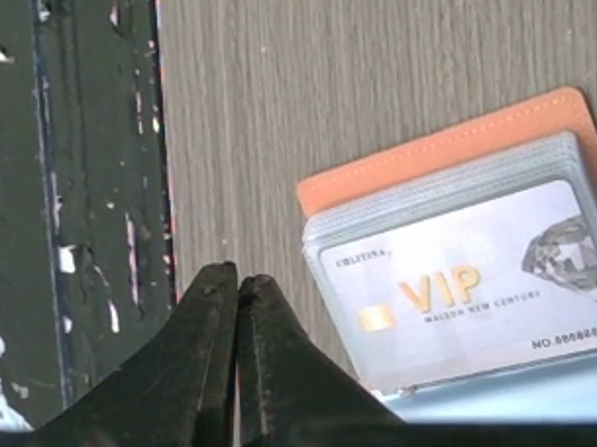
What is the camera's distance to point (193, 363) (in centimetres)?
9.9

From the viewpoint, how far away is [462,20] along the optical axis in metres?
0.279

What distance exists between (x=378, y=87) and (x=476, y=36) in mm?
38

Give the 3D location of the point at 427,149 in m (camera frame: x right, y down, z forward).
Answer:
(0.043, -0.025, 0.285)

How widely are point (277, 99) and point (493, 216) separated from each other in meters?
0.094

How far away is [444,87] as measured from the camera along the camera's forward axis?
285mm

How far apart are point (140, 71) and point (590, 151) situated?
0.572 ft

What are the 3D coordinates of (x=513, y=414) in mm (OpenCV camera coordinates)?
(70, 62, 283)

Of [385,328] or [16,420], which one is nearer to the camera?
[385,328]

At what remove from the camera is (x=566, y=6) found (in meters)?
0.264

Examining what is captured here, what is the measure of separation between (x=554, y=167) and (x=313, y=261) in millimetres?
85

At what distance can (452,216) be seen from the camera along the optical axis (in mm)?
269

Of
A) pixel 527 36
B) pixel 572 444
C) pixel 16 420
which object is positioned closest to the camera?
pixel 572 444

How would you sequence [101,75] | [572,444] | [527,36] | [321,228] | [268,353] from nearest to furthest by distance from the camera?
[572,444], [268,353], [527,36], [321,228], [101,75]

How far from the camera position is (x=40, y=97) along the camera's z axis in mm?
360

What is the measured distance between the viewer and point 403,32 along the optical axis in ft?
0.945

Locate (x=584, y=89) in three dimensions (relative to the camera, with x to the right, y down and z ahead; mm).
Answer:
(88, -42, 266)

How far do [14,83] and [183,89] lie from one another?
0.283 feet

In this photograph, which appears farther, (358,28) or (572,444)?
(358,28)

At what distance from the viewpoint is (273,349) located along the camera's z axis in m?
0.104

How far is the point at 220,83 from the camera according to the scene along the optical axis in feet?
1.060

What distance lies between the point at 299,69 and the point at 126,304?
128mm

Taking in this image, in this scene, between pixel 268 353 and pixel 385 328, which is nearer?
pixel 268 353
